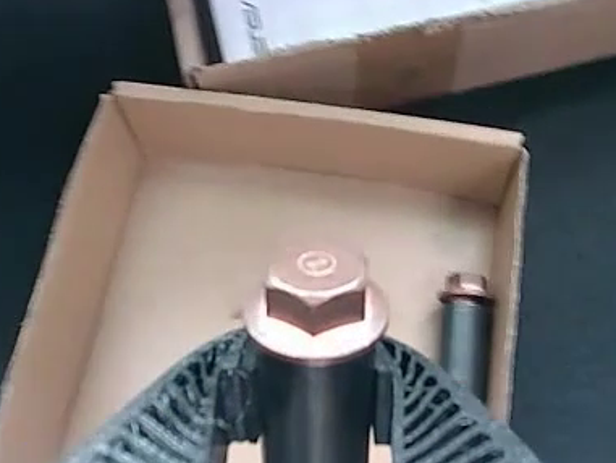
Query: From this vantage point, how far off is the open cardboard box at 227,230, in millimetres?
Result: ~295 millimetres
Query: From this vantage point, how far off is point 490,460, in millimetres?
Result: ~95 millimetres
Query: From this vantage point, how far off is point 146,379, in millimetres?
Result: ~277 millimetres
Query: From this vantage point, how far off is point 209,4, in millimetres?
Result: ~297 millimetres
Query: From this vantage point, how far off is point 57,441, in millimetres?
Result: ~269 millimetres
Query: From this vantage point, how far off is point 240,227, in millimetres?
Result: ~295 millimetres
